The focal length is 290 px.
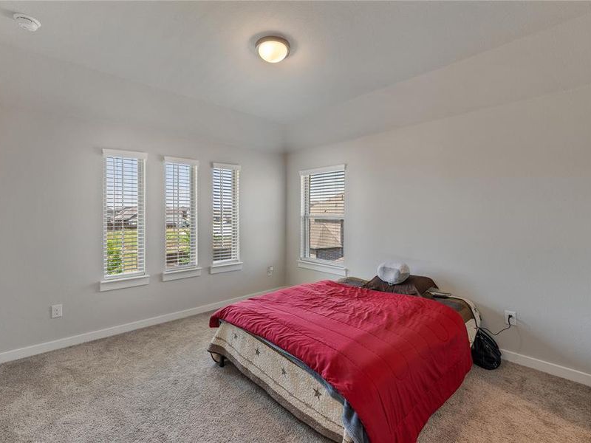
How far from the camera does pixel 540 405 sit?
2.10 m

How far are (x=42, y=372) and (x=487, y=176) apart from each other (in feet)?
14.3

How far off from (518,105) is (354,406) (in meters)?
2.87

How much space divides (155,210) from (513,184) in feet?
12.5

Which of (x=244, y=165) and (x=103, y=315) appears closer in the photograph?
(x=103, y=315)

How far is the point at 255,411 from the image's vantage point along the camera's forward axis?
202cm

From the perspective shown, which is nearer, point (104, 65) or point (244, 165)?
point (104, 65)

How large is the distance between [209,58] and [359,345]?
8.26 feet

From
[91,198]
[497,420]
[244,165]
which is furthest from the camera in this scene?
[244,165]

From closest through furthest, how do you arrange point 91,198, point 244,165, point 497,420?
point 497,420 → point 91,198 → point 244,165

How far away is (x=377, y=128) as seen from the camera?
3.63 metres

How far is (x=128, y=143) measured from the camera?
331cm

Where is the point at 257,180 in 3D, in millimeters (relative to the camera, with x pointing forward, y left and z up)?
(4594, 600, 643)

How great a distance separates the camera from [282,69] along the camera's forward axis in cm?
268

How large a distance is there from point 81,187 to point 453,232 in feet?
12.8

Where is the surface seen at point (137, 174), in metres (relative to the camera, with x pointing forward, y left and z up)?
(3.41, 1.84, 0.55)

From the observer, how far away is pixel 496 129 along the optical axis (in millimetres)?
2797

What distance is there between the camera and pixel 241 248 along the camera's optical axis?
4.44 metres

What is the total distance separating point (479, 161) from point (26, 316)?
4610 mm

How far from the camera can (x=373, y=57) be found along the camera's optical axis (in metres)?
2.44

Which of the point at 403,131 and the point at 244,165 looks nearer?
the point at 403,131

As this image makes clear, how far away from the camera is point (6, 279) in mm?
2655

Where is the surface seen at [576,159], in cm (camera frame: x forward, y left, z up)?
(242, -229, 51)
